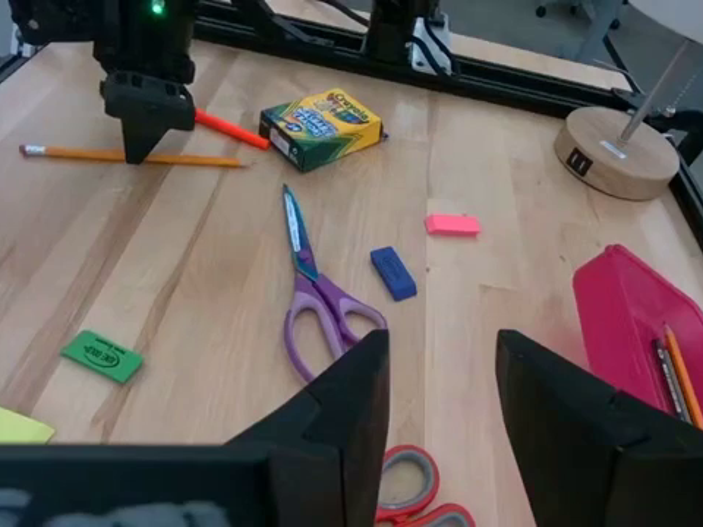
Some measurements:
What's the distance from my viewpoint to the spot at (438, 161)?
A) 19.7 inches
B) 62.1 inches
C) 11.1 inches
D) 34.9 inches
A) 19.7 inches
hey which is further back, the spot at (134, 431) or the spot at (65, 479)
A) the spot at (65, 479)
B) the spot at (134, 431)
B) the spot at (134, 431)
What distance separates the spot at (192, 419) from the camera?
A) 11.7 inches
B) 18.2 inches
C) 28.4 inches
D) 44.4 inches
A) 11.7 inches
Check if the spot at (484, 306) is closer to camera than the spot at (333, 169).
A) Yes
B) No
A) Yes
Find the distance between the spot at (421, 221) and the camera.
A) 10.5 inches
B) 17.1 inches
B) 17.1 inches
